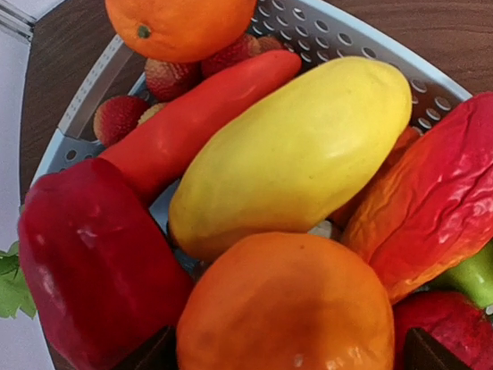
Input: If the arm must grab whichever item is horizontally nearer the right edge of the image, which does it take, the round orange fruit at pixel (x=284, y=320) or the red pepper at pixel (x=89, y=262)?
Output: The round orange fruit.
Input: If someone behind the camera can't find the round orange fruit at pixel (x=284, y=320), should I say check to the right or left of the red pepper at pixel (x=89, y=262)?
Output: Right.
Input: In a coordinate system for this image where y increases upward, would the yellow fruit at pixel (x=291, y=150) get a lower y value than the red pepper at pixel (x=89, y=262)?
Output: No.
